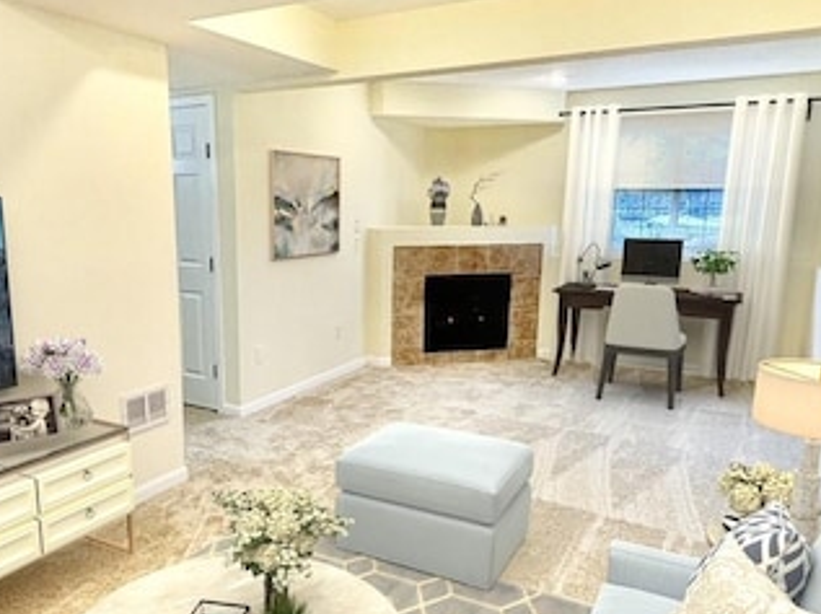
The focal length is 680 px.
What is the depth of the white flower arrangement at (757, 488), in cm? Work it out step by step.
Edge pixels: (719, 487), (794, 487)
Actual size ~ 25.6 cm
Size in pixels = 794 - 719 = 75 px
Depth = focal length * actual size / size in pixels = 680 * 25.6 / 75 = 232.1 cm
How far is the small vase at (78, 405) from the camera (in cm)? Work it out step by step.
Edge pixels: (75, 380), (75, 430)
Actual size ~ 20.2 cm
Size in pixels = 430 - 380 = 50 px
Depth = focal length * actual size / size in pixels = 680 * 20.2 / 50 = 274.7 cm
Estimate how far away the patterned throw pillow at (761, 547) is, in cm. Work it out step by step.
Edge pixels: (725, 516), (805, 590)
Actual size ~ 26.1 cm
Size in pixels = sqrt((805 - 725)**2 + (590 - 516)**2) = 109 px
Depth = focal length * actual size / size in pixels = 680 * 26.1 / 109 = 162.8 cm
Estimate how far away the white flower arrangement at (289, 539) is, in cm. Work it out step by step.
Edge pixels: (224, 529), (347, 529)
Actual size ~ 31.3 cm
Size in pixels = 347 - 224 = 123 px
Depth = focal length * actual size / size in pixels = 680 * 31.3 / 123 = 173.0 cm
